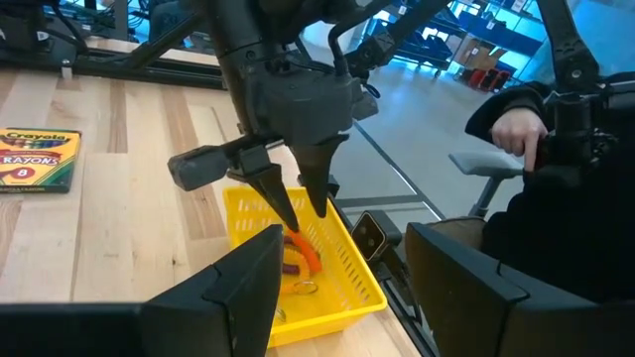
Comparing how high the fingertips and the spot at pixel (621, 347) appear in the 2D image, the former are higher.
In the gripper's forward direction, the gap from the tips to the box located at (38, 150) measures 24 cm.
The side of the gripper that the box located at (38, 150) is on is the left.
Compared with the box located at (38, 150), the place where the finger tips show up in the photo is lower.
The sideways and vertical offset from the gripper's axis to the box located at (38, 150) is 31 cm left and 3 cm down.
